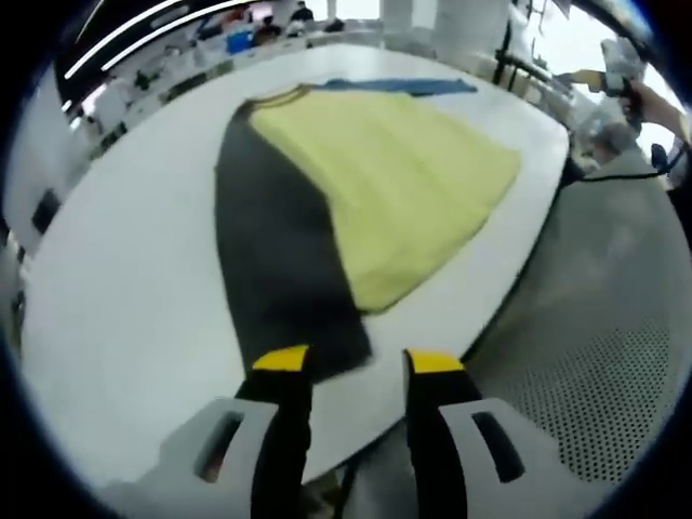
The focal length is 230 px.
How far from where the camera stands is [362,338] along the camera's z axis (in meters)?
0.139

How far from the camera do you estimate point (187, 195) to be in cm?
22.2

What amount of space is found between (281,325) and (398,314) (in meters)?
0.079

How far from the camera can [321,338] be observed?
0.139 metres

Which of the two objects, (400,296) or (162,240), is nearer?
(400,296)

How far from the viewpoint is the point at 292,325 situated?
143 mm

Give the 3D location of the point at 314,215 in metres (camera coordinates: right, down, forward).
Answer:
(-0.035, -0.032, 0.190)

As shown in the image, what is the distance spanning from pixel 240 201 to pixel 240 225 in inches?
1.17

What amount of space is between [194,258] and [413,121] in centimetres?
32.6

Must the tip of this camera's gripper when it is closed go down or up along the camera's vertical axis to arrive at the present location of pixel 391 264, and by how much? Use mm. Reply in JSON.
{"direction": "up", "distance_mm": 43}

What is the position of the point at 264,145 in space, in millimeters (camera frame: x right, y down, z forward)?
(-115, -136, 251)

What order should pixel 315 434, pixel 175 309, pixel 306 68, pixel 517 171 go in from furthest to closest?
pixel 306 68, pixel 517 171, pixel 175 309, pixel 315 434

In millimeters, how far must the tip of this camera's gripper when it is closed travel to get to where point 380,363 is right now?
29

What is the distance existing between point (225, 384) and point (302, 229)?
0.134 m

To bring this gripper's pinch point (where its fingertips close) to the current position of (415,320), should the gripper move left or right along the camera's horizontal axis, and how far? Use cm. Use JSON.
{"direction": "right", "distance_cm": 4.4}

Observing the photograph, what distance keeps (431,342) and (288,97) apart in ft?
1.481

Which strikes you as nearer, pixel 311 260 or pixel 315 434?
pixel 315 434

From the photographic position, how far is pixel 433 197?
0.205 metres

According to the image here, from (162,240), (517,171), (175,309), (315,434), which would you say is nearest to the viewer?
(315,434)

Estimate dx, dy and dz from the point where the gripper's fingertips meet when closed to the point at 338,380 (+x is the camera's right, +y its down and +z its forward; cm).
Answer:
(-0.8, 2.9, 0.4)

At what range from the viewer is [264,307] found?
0.490 feet

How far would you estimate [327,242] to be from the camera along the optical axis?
0.578 feet

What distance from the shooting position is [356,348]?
0.447 ft

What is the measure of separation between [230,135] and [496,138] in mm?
410

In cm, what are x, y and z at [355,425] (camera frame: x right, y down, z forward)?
(0.0, 10.6, 11.3)

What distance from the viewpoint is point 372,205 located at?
19.9 centimetres

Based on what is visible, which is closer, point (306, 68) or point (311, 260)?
point (311, 260)
